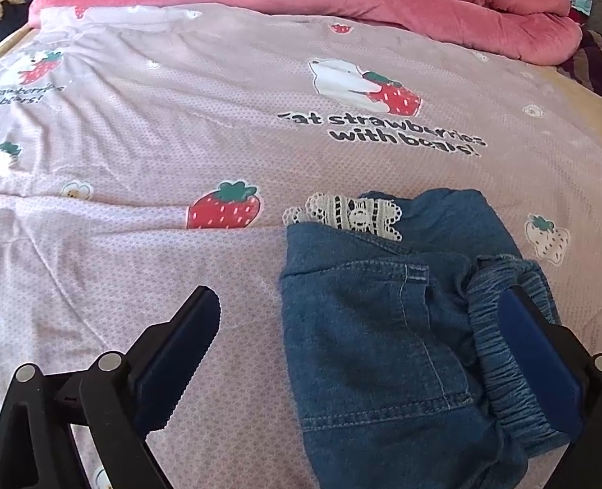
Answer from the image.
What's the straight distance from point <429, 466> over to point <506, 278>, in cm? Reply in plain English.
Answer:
In the real scene, point <429, 466> and point <506, 278> are separated by 10.7 cm, point to point.
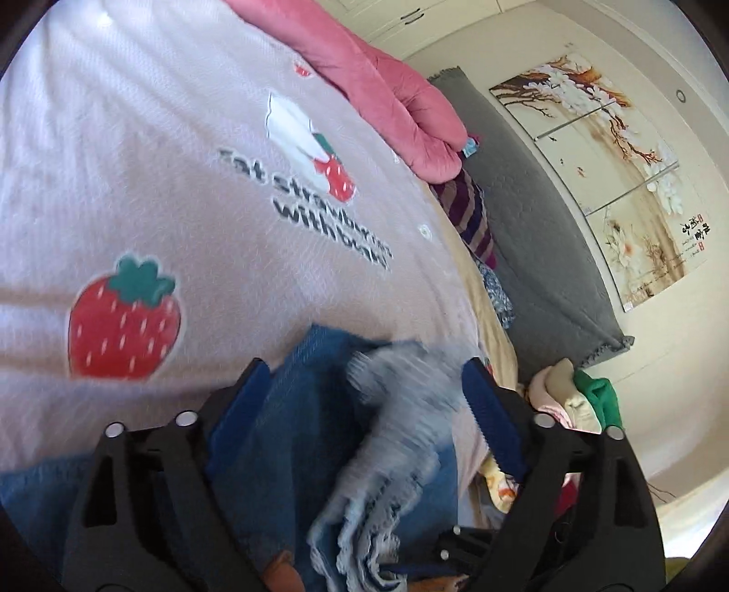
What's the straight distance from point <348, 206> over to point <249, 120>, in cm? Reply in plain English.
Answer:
In the real scene, point <348, 206> and point <249, 120> are separated by 15.0 cm, point to point.
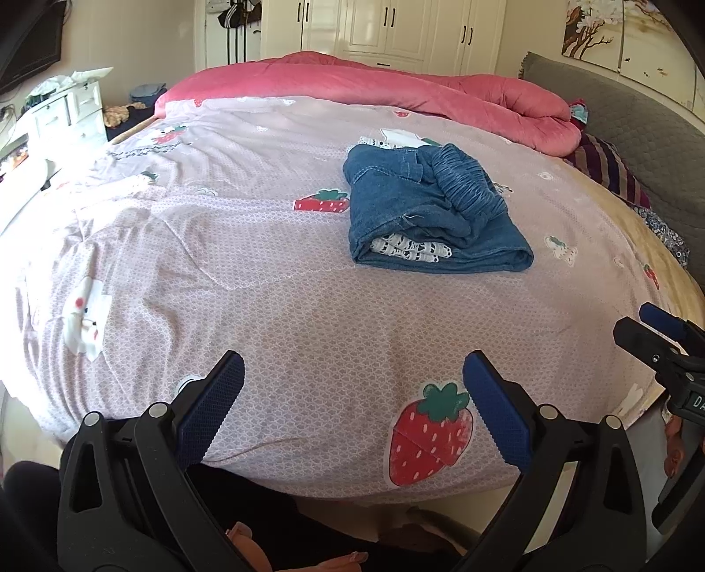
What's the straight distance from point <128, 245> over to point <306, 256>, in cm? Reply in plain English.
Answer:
In the real scene, point <128, 245> and point <306, 256> are separated by 19.5 cm, point to point.
